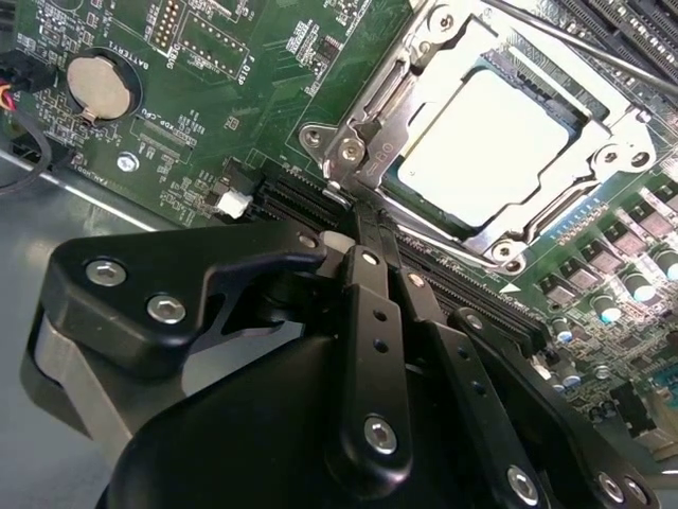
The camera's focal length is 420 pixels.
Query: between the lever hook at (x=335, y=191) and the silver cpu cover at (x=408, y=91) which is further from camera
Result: the lever hook
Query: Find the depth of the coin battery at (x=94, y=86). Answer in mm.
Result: 132 mm
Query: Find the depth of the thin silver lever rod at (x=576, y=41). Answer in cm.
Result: 11.9 cm
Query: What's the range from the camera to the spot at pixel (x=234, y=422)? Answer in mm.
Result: 62 mm
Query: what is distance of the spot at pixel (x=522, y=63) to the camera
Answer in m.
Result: 0.120 m
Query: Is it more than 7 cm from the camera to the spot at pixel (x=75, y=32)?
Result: yes
